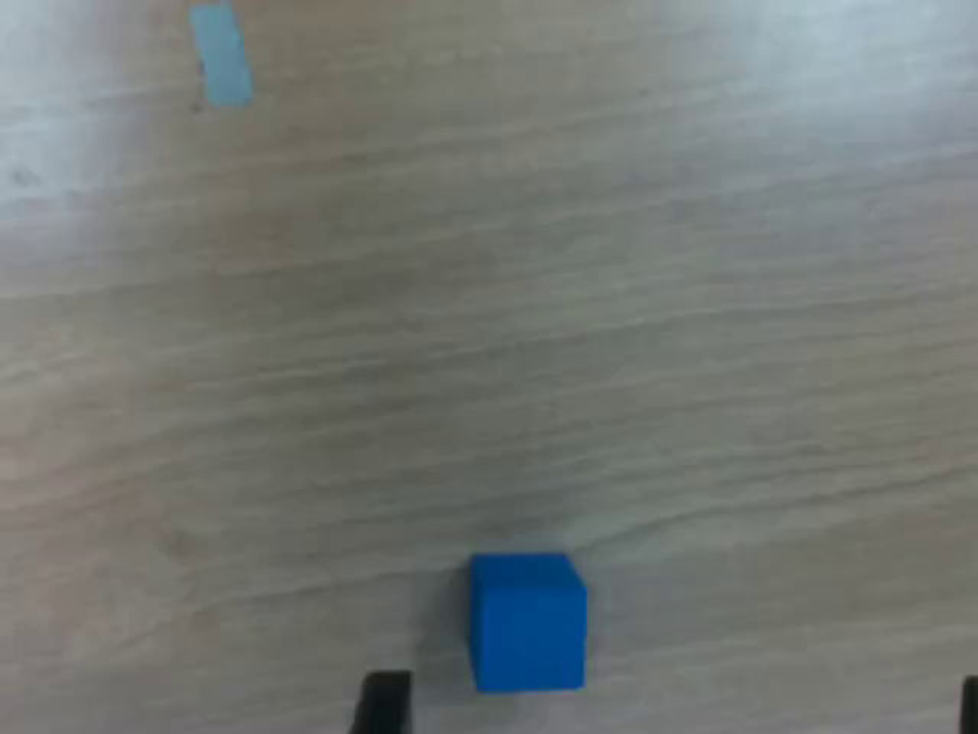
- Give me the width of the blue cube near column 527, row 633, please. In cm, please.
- About 2.8 cm, judging by the image.
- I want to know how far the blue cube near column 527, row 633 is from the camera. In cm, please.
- About 22.1 cm from the camera.
